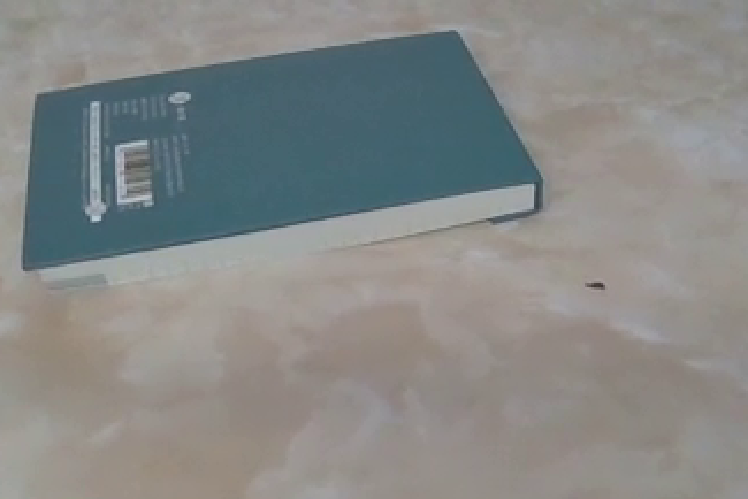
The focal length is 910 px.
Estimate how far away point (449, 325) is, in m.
0.246
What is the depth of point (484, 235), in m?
0.272
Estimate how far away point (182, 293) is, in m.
0.256
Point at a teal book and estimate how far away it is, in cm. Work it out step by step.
Location: (277, 157)
Endpoints: (29, 194), (507, 121)
Size in pixels = √((507 - 29)² + (194 - 121)²) = 484 px
Physical size ≈ 14.8 cm
Distance = focal length · physical size / size in pixels = 910 · 14.8 / 484 = 27.8 cm
